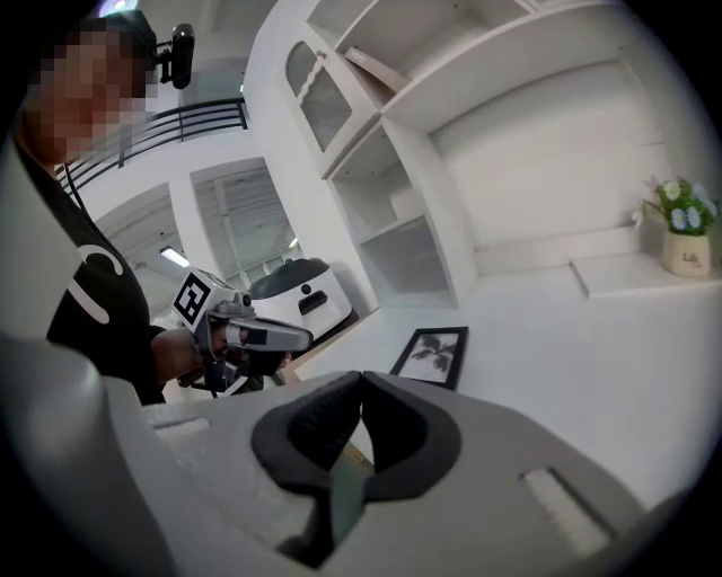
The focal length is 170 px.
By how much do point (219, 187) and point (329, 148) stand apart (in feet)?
7.025

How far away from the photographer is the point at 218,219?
224.9 centimetres

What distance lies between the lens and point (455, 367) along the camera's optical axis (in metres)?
0.229

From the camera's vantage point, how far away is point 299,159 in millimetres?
1011

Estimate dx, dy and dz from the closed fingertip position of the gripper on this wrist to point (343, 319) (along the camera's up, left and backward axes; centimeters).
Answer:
(-13.2, 9.5, -86.8)

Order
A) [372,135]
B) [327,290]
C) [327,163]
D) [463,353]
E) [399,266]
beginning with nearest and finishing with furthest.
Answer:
[463,353], [372,135], [327,163], [399,266], [327,290]

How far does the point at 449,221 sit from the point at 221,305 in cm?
50.7

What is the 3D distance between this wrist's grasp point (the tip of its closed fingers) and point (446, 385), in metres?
0.190

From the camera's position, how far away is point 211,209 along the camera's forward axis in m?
1.908

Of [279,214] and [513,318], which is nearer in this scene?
[513,318]

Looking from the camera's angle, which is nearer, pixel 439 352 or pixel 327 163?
pixel 439 352

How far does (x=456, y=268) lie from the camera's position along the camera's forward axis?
1.295 ft

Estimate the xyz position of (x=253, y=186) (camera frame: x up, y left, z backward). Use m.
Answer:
(1.572, 1.668, -2.144)

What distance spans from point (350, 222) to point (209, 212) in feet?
9.248

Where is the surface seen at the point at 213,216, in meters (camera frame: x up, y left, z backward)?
(1.142, 2.367, -2.109)

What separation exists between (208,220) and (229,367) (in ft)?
10.635

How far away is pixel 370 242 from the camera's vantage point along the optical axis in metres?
0.593

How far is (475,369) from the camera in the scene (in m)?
0.220

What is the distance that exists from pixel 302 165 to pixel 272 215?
3042 mm

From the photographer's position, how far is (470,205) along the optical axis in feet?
1.532

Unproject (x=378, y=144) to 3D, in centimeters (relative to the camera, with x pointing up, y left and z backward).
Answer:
(41.5, -5.0, -40.6)

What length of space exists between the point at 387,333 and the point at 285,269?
62.9 centimetres

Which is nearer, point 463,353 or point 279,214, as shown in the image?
point 463,353

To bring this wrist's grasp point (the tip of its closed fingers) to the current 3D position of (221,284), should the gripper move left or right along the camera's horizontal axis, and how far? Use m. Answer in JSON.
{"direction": "left", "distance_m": 0.190}

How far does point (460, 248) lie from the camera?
0.427 metres

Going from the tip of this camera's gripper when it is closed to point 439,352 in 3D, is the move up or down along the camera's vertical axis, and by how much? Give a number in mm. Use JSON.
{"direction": "down", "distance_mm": 63}

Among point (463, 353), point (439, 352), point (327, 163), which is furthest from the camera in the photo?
point (327, 163)
